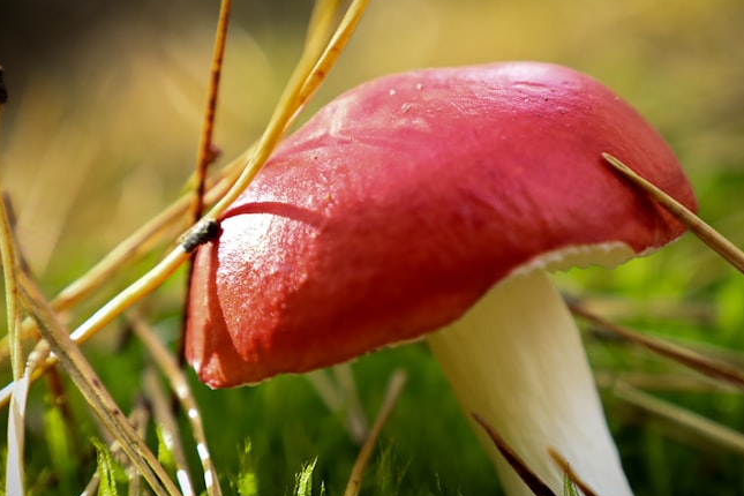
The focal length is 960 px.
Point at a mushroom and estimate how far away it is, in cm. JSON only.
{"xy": [448, 256], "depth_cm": 8.5}
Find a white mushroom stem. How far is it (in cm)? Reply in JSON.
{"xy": [538, 404], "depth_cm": 10.9}
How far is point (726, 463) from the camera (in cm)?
13.2
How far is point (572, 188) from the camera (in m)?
0.089
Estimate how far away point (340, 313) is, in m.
0.086
